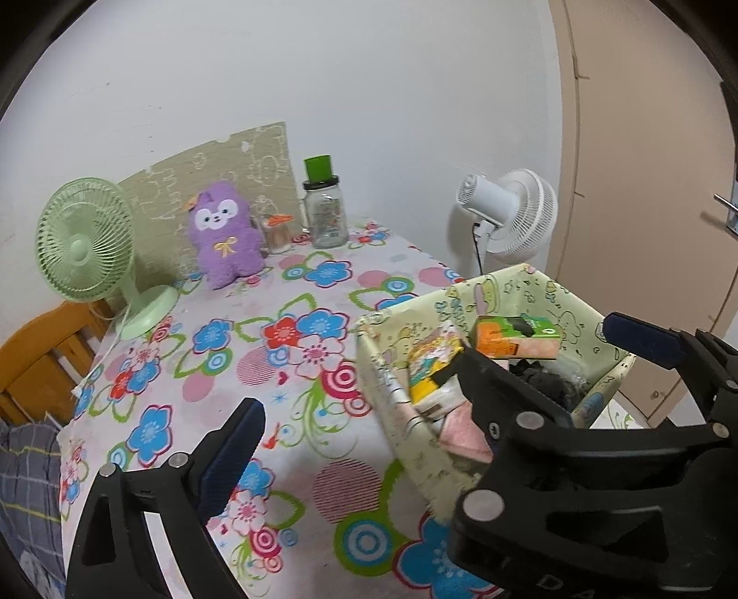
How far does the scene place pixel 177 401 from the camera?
11.37 inches

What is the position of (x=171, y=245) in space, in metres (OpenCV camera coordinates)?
(-0.463, -0.137, 0.545)

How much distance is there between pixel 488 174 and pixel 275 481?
3.236 feet

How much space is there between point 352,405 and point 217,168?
57.0cm

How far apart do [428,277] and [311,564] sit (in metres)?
0.413

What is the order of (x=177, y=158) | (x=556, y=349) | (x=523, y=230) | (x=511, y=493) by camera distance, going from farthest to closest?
1. (x=523, y=230)
2. (x=177, y=158)
3. (x=556, y=349)
4. (x=511, y=493)

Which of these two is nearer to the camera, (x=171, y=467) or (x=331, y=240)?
(x=171, y=467)

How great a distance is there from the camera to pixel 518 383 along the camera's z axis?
0.075m

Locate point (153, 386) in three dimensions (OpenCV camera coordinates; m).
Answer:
(-0.314, 0.118, 0.312)

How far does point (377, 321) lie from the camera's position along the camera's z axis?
0.222 m

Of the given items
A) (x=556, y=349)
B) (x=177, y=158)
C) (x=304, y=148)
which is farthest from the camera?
(x=304, y=148)

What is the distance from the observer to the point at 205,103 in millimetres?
430

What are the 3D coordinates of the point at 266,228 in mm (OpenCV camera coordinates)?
(-216, -153, 566)

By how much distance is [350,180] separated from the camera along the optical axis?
2.218 ft

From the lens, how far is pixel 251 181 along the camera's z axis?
574 mm

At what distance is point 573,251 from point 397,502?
125.6 centimetres

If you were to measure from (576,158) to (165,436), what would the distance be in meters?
1.417

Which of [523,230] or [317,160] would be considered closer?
[317,160]

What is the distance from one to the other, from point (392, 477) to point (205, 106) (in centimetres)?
71.9

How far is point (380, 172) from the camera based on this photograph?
699mm

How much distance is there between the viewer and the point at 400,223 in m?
0.798

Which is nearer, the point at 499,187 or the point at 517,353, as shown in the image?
the point at 517,353

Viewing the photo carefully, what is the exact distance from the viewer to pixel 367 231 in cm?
63.9
